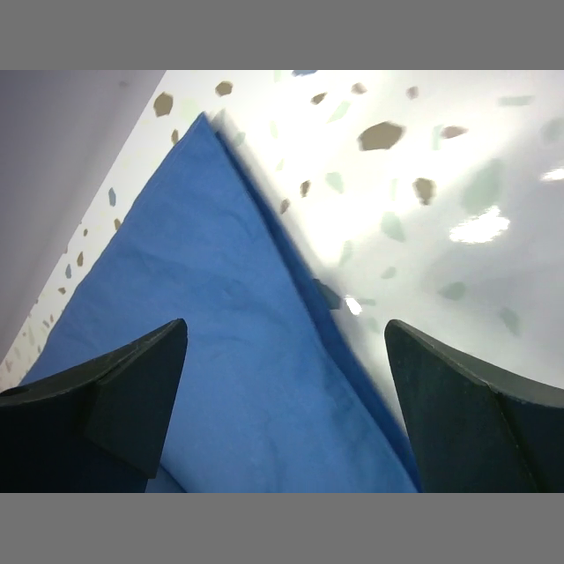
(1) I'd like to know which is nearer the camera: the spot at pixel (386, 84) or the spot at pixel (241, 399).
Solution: the spot at pixel (386, 84)
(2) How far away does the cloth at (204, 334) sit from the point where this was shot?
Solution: 244 mm
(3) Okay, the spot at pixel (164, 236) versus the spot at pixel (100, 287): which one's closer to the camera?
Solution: the spot at pixel (164, 236)
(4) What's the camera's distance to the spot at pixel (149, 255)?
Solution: 264 mm
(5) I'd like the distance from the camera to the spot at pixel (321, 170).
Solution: 181 mm
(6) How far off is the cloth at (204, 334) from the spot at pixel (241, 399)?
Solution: 51 mm
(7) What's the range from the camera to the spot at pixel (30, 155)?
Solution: 260 mm
